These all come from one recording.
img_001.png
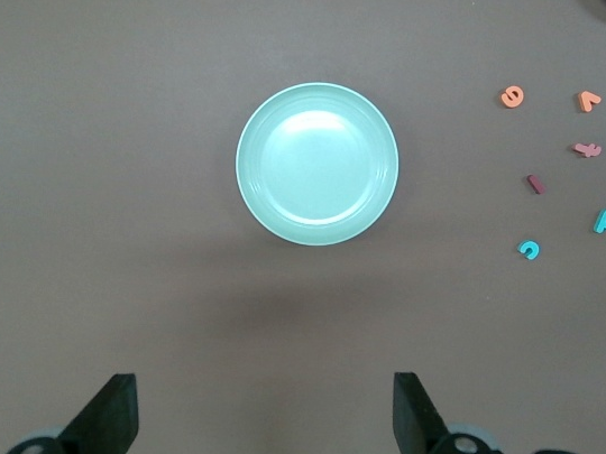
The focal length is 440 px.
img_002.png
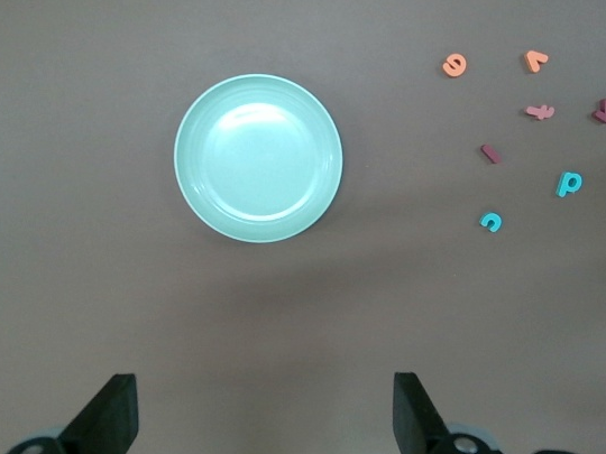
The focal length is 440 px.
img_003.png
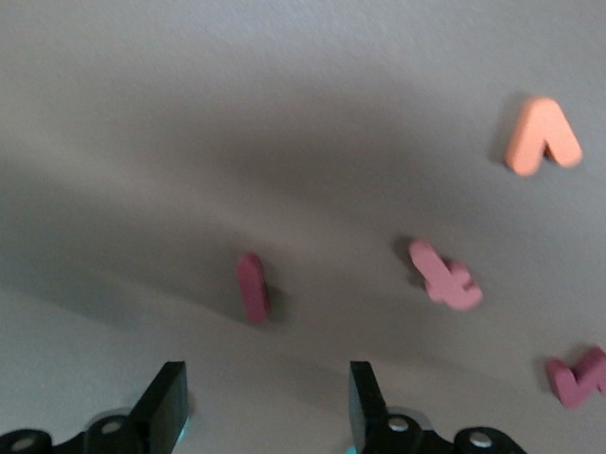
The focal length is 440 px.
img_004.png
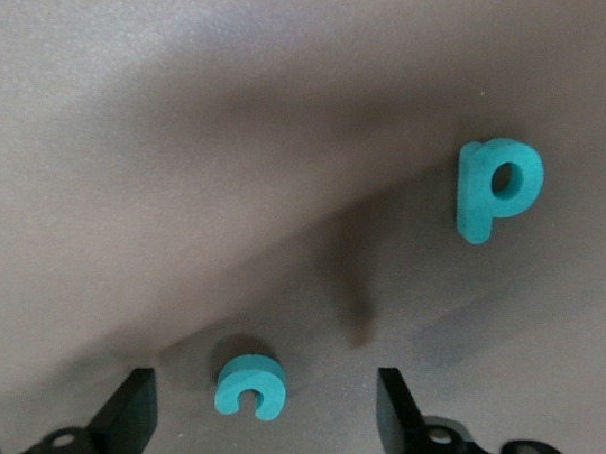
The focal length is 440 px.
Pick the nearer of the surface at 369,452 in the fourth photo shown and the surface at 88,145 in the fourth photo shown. The surface at 88,145 in the fourth photo shown.
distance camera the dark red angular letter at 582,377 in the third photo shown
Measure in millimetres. 189 millimeters.
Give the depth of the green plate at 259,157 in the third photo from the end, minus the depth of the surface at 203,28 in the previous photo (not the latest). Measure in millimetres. 383 millimeters.
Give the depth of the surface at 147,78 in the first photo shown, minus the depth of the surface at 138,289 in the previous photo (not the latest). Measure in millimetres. 343 millimeters.
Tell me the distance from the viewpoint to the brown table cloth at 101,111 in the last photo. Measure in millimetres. 121 millimeters.
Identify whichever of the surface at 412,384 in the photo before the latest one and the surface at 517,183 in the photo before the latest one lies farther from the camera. The surface at 412,384 in the photo before the latest one.
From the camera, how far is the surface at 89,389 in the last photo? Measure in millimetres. 151 millimeters.
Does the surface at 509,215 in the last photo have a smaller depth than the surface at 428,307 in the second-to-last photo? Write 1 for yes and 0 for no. 1
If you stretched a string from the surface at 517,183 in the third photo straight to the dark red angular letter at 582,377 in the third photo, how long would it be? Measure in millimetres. 94 millimeters.
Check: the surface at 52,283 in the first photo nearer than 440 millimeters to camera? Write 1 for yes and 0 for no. 0
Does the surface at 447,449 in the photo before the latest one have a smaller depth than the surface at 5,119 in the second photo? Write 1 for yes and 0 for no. 1
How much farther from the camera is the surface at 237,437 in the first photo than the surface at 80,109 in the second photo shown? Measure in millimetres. 104 millimeters.
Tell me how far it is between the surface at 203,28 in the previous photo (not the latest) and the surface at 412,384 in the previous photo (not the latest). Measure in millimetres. 171 millimeters.
